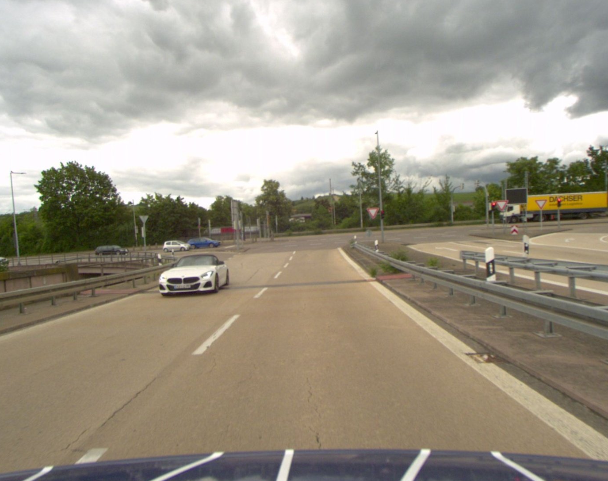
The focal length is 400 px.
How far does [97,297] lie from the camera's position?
551 inches

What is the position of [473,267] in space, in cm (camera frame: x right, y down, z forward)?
(655, 105, 1582)

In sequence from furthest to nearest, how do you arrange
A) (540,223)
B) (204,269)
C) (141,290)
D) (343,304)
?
(540,223)
(141,290)
(204,269)
(343,304)

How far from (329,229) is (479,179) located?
79.6 feet

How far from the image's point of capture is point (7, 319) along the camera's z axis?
382 inches

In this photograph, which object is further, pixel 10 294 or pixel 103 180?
pixel 103 180

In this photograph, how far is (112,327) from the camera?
28.7 ft

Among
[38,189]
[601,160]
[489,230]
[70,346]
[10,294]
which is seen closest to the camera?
[70,346]

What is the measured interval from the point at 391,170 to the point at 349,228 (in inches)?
456

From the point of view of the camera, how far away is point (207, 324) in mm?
8652

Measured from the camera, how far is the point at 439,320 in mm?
7541

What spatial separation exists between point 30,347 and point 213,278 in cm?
625

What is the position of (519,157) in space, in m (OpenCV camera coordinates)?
(34.64, -13.27, 66.53)

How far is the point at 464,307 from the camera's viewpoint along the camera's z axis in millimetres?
8319

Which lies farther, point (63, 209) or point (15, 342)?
point (63, 209)

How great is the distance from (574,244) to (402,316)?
23174mm

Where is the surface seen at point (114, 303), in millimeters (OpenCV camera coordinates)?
(-6031, 2024, 12569)

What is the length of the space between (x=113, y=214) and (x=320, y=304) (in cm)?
6981

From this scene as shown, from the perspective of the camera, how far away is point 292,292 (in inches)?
494

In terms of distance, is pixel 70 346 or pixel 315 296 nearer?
pixel 70 346

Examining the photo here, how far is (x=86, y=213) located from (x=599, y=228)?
73679mm

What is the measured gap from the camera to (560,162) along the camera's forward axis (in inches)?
2581

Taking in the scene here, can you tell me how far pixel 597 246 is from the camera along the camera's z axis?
23118 mm
